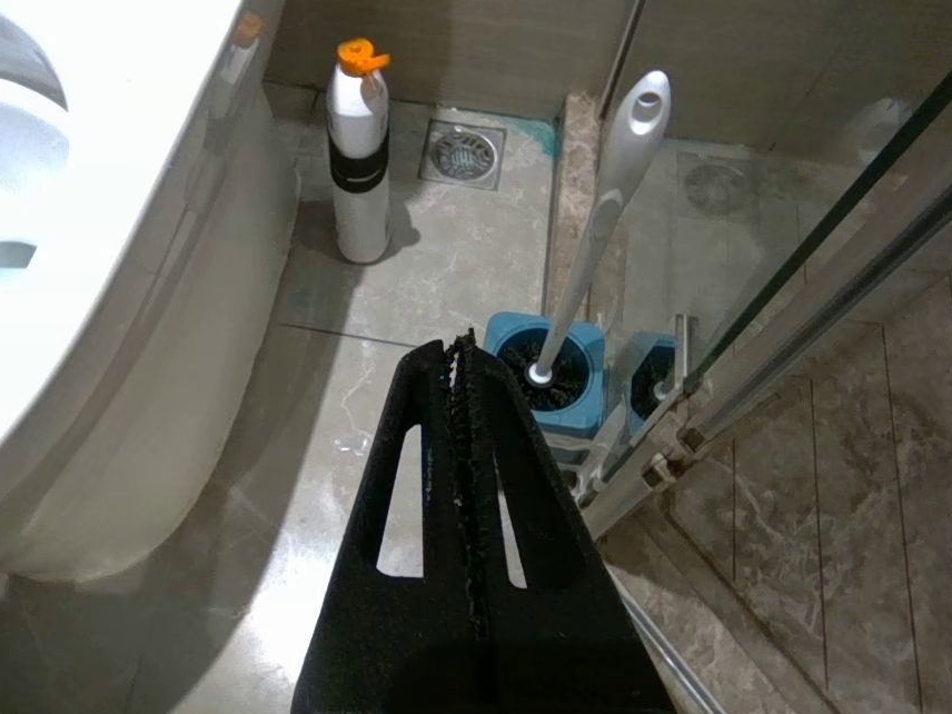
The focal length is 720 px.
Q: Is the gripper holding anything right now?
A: No, it doesn't appear to be holding anything.
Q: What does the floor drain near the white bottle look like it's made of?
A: Shiny metal
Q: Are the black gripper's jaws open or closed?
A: Closed, or very nearly
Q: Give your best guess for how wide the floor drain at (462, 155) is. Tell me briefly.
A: Around 9.8cm across.
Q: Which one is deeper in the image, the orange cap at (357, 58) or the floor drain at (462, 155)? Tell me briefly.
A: The floor drain is further away.
